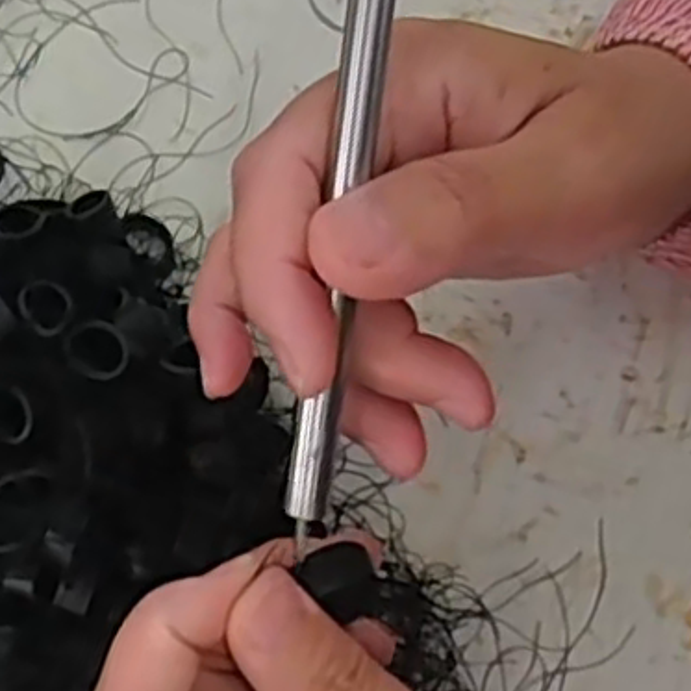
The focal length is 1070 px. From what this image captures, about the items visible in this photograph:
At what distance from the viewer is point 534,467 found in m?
0.328

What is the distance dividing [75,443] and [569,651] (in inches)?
5.98

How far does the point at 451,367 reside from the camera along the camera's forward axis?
22.1 centimetres

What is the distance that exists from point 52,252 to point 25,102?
80mm

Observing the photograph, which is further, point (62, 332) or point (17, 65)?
point (17, 65)

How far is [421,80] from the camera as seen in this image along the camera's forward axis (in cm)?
20.8

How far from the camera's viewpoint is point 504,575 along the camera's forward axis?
0.319m

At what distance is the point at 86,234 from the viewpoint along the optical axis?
0.974ft

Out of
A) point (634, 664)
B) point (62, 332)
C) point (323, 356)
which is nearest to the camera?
point (323, 356)

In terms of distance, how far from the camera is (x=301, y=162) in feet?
0.662

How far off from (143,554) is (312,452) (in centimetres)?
8.5

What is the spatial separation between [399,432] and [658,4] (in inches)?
5.30

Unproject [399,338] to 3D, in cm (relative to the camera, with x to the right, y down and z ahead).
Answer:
(1.1, -0.2, 22.1)

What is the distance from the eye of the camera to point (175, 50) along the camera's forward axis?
1.150 feet

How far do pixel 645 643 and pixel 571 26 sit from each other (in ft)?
0.649

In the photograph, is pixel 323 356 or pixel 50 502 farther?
pixel 50 502

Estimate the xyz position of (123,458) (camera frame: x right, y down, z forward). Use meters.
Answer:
(-0.057, 0.028, 0.272)

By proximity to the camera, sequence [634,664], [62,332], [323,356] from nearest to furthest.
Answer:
[323,356] → [62,332] → [634,664]

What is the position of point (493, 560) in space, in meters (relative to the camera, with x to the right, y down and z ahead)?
(0.042, 0.061, 0.319)

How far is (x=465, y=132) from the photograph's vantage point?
0.698ft

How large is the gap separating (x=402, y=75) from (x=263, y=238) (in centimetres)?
4.3

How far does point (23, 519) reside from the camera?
0.270 metres

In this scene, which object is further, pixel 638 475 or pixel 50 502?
pixel 638 475
